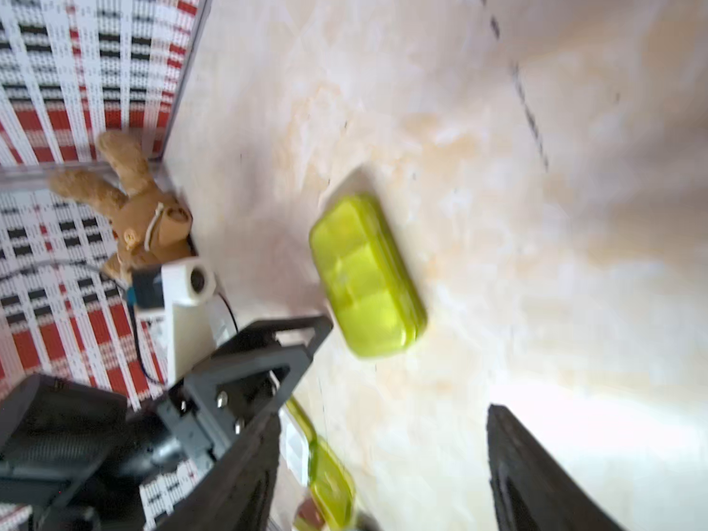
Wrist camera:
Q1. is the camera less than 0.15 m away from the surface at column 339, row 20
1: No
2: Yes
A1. 1

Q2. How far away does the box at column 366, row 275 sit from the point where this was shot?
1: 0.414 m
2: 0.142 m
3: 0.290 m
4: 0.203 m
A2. 4

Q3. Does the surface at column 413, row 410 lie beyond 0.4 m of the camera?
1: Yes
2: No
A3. 2

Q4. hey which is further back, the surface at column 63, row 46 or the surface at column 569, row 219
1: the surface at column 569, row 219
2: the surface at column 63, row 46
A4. 2

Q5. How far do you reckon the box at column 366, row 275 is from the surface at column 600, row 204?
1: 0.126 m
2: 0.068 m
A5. 1

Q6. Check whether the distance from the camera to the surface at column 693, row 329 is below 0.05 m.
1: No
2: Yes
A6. 1

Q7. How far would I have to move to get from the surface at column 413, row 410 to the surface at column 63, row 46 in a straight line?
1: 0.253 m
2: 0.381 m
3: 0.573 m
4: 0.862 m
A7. 3

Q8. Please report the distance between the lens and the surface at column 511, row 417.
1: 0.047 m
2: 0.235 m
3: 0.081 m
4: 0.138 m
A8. 3

